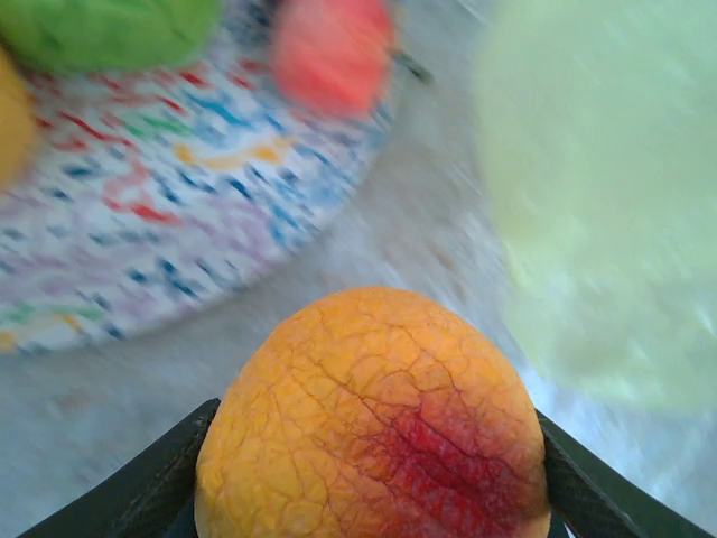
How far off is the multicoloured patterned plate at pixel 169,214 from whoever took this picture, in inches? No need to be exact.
Roughly 6 inches from the viewpoint.
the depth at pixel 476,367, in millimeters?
Roughly 72 millimeters from the viewpoint.
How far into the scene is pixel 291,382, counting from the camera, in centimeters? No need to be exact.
7 centimeters or so.
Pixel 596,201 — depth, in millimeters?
Approximately 193 millimeters.
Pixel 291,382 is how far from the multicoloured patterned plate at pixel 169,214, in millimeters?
roughly 103 millimeters
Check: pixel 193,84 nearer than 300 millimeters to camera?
Yes.
